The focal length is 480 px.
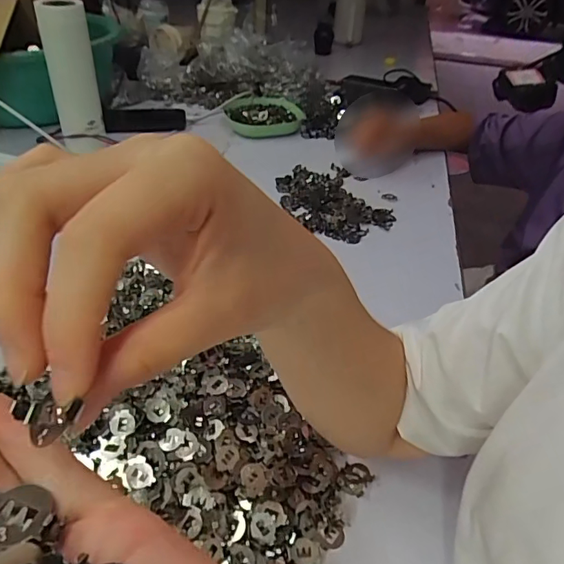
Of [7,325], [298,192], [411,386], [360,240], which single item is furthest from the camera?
[298,192]

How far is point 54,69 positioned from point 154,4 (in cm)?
58.9

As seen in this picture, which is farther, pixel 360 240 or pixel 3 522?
pixel 360 240

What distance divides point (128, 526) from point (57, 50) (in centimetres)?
74.1

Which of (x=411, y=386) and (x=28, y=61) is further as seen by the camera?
(x=28, y=61)

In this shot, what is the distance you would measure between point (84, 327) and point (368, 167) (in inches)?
27.35

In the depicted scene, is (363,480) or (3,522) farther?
(363,480)

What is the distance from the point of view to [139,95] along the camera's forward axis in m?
0.978

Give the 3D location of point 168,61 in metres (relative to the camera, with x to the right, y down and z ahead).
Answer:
(-0.250, -0.490, 1.040)

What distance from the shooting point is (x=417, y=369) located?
11.86 inches

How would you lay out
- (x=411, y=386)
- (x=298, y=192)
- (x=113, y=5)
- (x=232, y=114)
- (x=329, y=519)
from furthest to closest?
(x=113, y=5) → (x=232, y=114) → (x=298, y=192) → (x=329, y=519) → (x=411, y=386)

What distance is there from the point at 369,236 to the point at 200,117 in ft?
1.555

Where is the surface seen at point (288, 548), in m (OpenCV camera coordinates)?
(0.004, 0.171, 0.320)

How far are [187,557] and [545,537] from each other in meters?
0.148

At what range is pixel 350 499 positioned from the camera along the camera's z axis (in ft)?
1.169

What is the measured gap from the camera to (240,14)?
117.1 cm

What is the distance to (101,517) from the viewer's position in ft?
0.433

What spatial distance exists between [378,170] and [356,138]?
0.060 meters

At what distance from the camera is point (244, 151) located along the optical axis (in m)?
0.823

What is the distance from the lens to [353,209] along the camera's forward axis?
667 millimetres

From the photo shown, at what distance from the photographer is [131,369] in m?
0.130

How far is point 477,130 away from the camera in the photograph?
0.841m

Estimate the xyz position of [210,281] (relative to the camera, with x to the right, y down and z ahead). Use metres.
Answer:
(-0.021, 0.000, 0.142)
